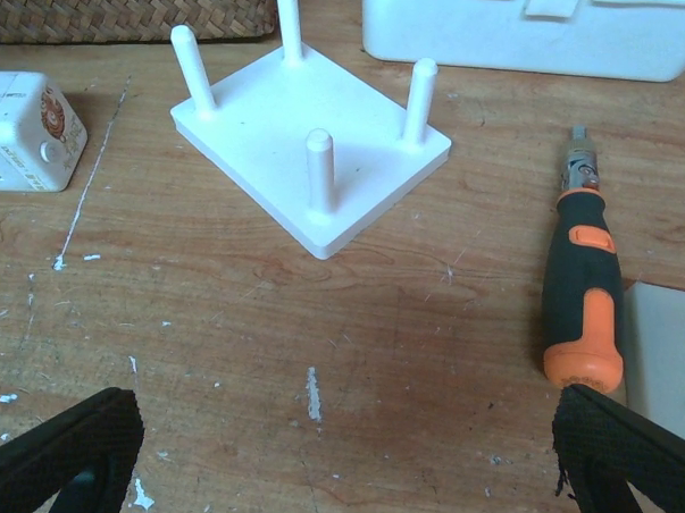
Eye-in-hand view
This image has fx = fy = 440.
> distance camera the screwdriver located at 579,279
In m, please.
approx. 0.219 m
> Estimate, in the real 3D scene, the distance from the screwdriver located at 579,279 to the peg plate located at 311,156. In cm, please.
approx. 14.7 cm
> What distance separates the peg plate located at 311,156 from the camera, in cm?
approx. 21.6 cm
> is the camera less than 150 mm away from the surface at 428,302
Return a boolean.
false
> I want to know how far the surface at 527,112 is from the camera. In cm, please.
approx. 32.8 cm
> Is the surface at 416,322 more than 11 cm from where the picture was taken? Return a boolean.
true
